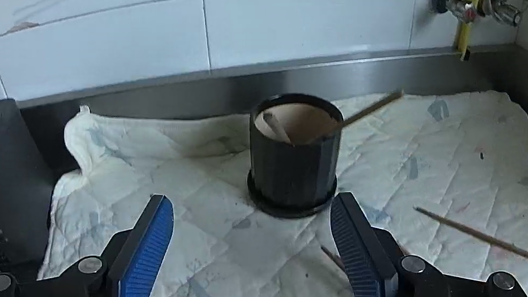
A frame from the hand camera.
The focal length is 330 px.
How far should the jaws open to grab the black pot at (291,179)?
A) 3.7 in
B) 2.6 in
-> A
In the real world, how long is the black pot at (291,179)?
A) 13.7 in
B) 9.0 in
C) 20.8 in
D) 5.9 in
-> D
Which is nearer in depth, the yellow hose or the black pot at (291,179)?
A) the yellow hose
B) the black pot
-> B
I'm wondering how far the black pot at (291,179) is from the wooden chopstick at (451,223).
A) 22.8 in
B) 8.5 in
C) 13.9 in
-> B
